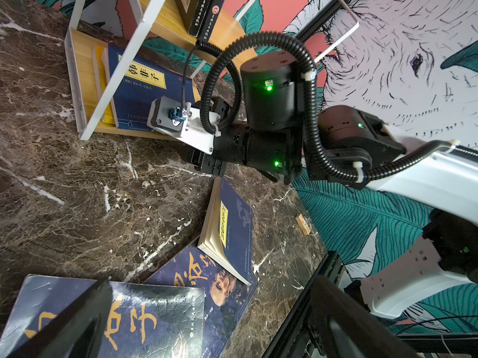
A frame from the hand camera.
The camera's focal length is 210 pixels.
**Question:** What is the fingertip distance to the yellow label near (x=223, y=207)?
**Answer:** About 34.0cm

**Question:** So is the navy book near (x=225, y=242) left of the fingers, or right of them?
**Answer:** Right

**Question:** Should the hand be moved left or right to match up with the dark book near (x=190, y=270)?
**Answer:** Left

**Question:** After a 9cm push forward along its pointing axis, is the end effector still shy of the dark book near (x=190, y=270)?
**Answer:** Yes

**Question:** How far should the end effector advance along its axis to be level with the navy book near (x=225, y=242)?
**Answer:** About 22.1cm

